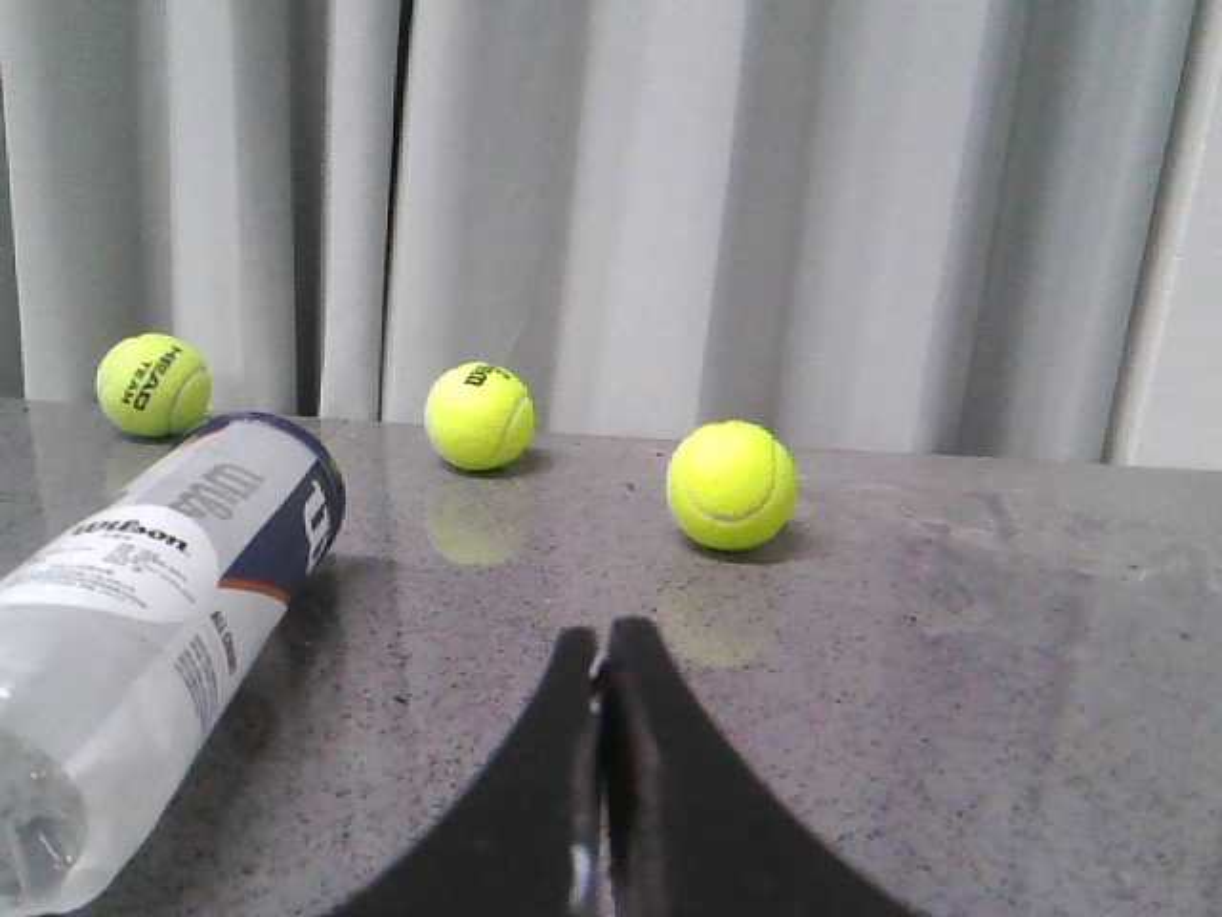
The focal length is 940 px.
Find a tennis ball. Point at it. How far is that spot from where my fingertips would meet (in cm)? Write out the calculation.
Where the fingertips would meet: at (629, 694), depth: about 11.7 cm
Tennis ball: at (732, 478), depth: about 46.6 cm
Forward = object depth - fingertip depth = 46.6 - 11.7 = 34.9 cm
Right of the fingertips: about 6.0 cm
Down from the fingertips: about -1.1 cm
Straight-line distance = sqrt(forward^2 + right^2 + down^2) = sqrt(34.9^2 + 6.0^2 + (-1.1)^2) = 35.4 cm
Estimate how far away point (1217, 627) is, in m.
0.441
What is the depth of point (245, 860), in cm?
25.9
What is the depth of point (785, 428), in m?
0.714
